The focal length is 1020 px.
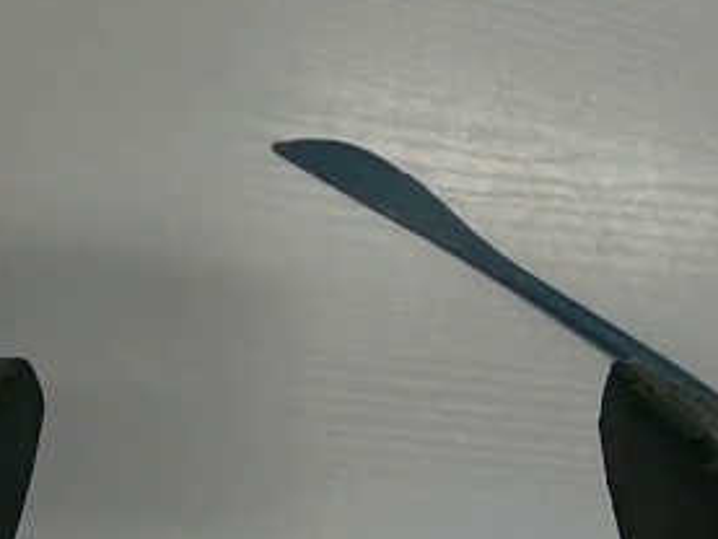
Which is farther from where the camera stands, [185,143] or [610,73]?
[610,73]

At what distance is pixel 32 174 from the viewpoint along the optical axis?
0.268 meters

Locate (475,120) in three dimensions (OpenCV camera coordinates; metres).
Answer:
(0.033, -0.043, 0.291)

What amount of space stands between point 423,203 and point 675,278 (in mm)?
83

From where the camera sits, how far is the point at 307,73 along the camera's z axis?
0.919 feet

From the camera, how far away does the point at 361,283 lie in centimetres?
28.9

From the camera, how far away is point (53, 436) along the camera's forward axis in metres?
0.276

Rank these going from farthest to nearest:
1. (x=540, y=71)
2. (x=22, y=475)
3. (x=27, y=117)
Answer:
1. (x=540, y=71)
2. (x=27, y=117)
3. (x=22, y=475)

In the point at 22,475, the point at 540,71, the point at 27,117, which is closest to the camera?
the point at 22,475

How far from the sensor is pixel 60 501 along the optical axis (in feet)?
0.911

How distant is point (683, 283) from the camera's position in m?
0.309

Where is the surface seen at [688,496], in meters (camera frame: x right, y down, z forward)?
(0.037, 0.025, 0.113)

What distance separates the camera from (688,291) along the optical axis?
31.0cm

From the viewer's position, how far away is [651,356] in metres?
0.308

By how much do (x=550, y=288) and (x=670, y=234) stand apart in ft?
0.136

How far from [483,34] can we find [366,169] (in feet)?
0.168

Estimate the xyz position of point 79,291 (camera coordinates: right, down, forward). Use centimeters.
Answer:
(-7.6, 0.6, 27.3)

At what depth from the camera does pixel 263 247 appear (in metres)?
0.282

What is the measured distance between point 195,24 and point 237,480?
12.7 centimetres

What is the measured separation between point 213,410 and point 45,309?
2.11 inches

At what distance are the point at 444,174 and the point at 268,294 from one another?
61 mm

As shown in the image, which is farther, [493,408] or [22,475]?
[493,408]
